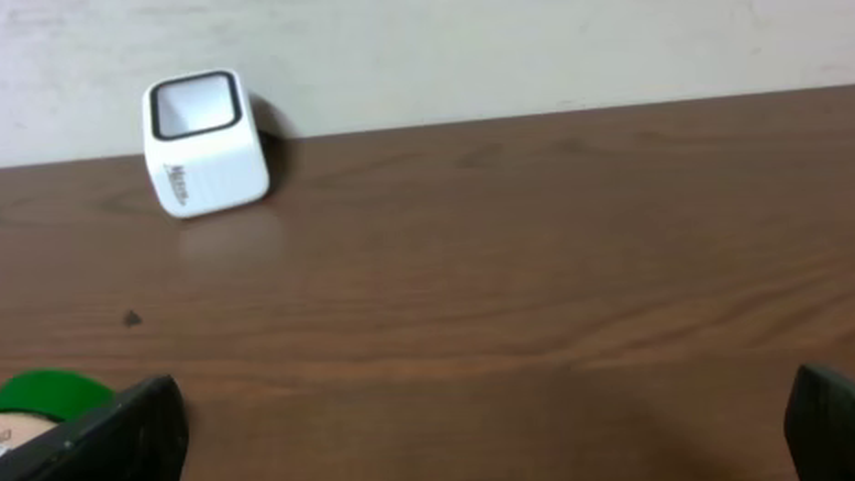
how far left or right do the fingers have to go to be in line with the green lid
Left: 7.1 in

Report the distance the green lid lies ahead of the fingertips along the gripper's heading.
4.7 in

